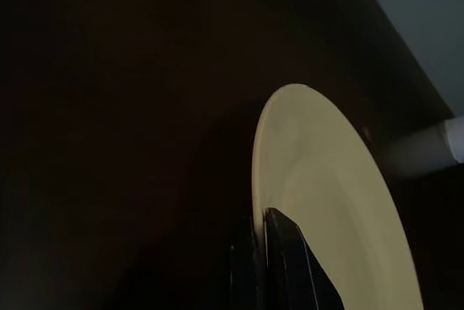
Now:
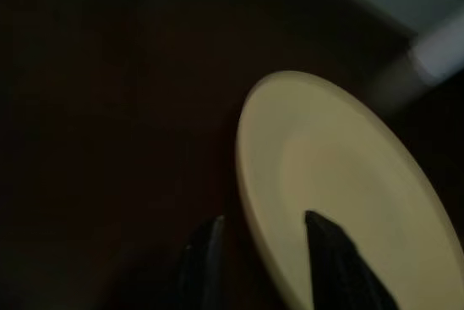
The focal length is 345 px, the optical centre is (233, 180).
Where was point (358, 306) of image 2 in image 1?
on the gripper
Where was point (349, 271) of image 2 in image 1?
on the gripper
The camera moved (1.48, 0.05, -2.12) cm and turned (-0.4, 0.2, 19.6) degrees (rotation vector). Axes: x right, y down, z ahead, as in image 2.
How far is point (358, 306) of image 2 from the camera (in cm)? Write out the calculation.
In image 1: it moves with the camera, so can't triangulate
Estimated depth ~ 7.2 cm
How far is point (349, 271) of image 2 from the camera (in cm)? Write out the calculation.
In image 1: it moves with the camera, so can't triangulate
Estimated depth ~ 8.0 cm
